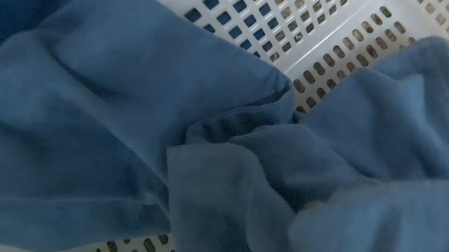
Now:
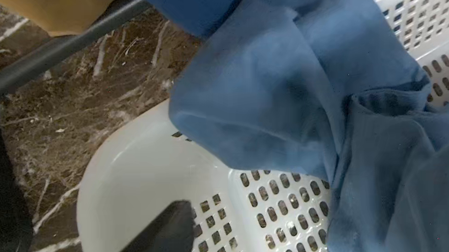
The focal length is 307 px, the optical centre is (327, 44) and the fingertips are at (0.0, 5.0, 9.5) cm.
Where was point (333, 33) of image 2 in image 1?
[106, 51]
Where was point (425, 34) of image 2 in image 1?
[290, 34]
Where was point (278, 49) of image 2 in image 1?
[18, 86]
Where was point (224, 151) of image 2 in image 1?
[13, 236]
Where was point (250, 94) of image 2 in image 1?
out of view
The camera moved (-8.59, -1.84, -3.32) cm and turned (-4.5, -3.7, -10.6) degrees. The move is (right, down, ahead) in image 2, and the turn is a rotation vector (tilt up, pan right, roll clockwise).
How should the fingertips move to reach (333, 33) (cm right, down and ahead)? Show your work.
Match in image 1: (106, 51)
Lens distortion: small
Without the rotation = (106, 51) rotated by (4.5, 3.7, 10.6) degrees = (138, -10)
Disparity in x = 138 - 333 = -195 px
Pixels from centre = 138 - 327 = -189 px
Depth = (focal length * move right - pixels from centre * move ahead) / disparity = (307 * (-8.59) - (-189) * (-3.32)) / (-195) = (-2637.13 - 627.48) / (-195) = -3264.61 / (-195) = 16.7 cm
Right of the camera = (x - centre x) * depth / focal length = (333 - 327) * 16.7 / 307 = 0.3 cm
Down from the camera = (y - centre y) * depth / focal length = (33 - 44) * 16.7 / 307 = -0.6 cm
Offset = (right, down, depth) - fingertips = (0.3, -0.6, 16.7) - (0.0, 5.0, 9.5) = (0.3, -5.6, 7.2) cm
Between the fingers? no
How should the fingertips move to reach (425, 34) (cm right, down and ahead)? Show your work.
Match in image 1: (290, 34)
Lens distortion: small
Without the rotation = (290, 34) rotated by (4.5, 3.7, 10.6) degrees = (314, 5)
Disparity in x = 314 - 425 = -111 px
Pixels from centre = 314 - 327 = -13 px
Depth = (focal length * move right - pixels from centre * move ahead) / disparity = (307 * (-8.59) - (-13) * (-3.32)) / (-111) = (-2637.13 - 43.16) / (-111) = -2680.29 / (-111) = 24.1 cm
Right of the camera = (x - centre x) * depth / focal length = (425 - 327) * 24.1 / 307 = 7.7 cm
Down from the camera = (y - centre y) * depth / focal length = (34 - 44) * 24.1 / 307 = -0.8 cm
Offset = (right, down, depth) - fingertips = (7.7, -0.8, 24.1) - (0.0, 5.0, 9.5) = (7.7, -5.8, 14.6) cm
Between the fingers? no
